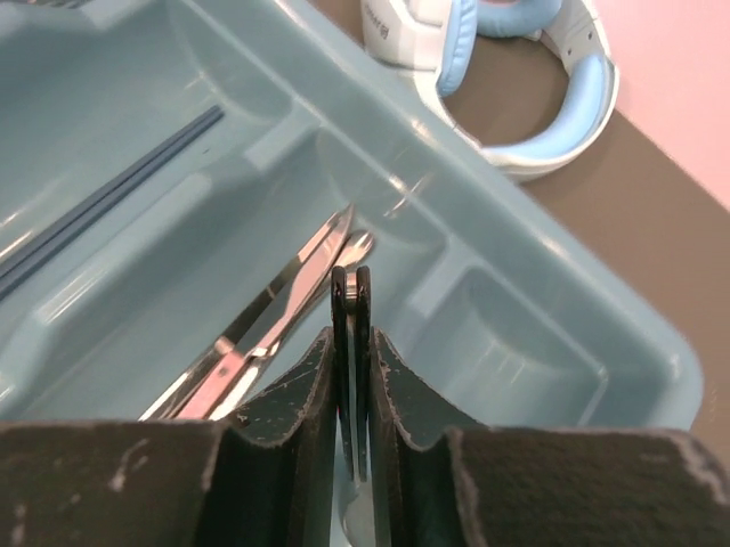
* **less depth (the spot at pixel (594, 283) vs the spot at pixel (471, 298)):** the spot at pixel (594, 283)
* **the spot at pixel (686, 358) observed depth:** 9.0 in
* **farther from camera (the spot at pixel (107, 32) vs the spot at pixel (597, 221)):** the spot at pixel (597, 221)
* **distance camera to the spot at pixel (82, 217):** 10.1 in
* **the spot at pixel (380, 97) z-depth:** 9.0 in
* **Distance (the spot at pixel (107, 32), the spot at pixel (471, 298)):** 10.3 in
